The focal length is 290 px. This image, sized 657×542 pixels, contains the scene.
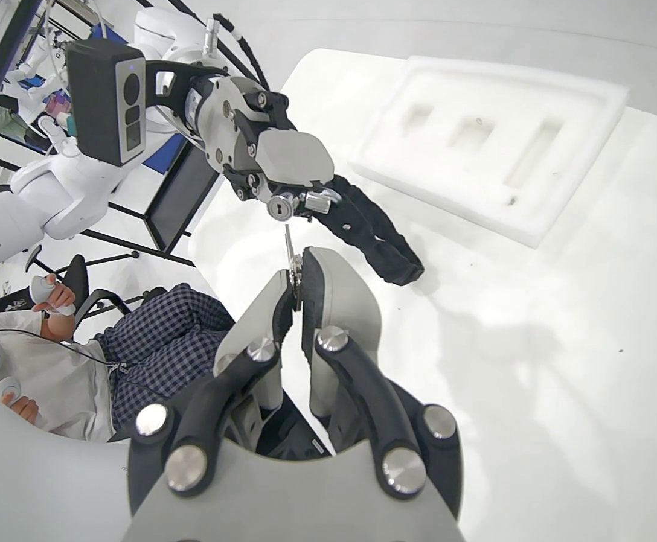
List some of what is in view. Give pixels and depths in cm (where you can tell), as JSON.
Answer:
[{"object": "keyhole", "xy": [279, 206], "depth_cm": 19.7}, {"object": "lock", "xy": [317, 202], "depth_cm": 20.1}, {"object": "key", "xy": [290, 252]}]

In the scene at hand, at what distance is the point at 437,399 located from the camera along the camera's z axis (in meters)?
0.383

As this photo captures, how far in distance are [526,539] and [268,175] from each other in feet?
1.513

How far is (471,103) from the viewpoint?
0.412 m

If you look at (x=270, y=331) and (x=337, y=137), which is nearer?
(x=270, y=331)

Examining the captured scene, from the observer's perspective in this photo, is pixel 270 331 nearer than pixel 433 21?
Yes

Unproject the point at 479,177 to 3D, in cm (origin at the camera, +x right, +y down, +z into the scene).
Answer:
(20.0, -12.6, 38.8)

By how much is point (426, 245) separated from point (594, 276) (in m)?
0.200

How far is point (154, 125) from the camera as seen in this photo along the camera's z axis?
0.308 m

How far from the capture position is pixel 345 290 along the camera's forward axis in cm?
10.0

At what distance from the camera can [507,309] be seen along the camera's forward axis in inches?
14.49

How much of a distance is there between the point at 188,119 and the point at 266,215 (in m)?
0.371

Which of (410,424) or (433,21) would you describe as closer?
(410,424)

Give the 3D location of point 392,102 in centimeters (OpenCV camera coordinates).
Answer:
(10.6, -28.5, 47.8)

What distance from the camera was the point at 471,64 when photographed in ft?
1.352

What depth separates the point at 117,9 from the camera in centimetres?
320.0

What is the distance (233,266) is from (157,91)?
0.430 metres

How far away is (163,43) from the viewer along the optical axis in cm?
24.7
